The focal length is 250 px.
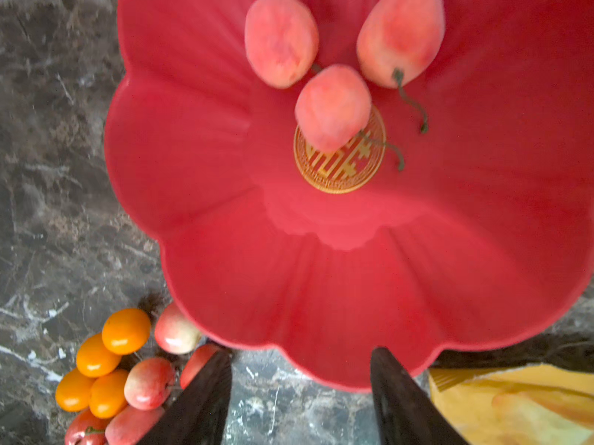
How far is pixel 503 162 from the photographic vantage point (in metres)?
0.13

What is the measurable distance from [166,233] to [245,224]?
4.9 centimetres

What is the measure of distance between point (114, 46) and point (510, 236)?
0.28 metres

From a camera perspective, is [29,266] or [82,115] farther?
[29,266]

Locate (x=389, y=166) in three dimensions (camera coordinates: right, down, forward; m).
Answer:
(0.060, -0.034, 0.161)

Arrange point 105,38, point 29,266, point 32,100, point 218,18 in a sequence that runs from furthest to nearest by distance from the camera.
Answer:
point 29,266
point 32,100
point 105,38
point 218,18

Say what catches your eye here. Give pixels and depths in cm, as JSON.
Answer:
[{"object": "gold emblem", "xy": [339, 170], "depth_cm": 16.7}]

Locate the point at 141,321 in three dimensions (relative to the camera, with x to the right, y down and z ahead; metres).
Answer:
(-0.125, 0.074, 0.202)

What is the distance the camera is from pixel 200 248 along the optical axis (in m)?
0.16

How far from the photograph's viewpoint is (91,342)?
209 mm

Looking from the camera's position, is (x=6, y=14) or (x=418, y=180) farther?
(x=6, y=14)

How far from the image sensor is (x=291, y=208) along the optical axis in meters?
0.18

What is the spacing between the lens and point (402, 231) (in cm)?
16.2

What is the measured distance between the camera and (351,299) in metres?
0.16

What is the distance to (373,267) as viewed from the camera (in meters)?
0.16

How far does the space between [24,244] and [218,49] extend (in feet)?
0.82

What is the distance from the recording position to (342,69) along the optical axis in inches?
4.98

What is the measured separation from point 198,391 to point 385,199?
0.458 ft
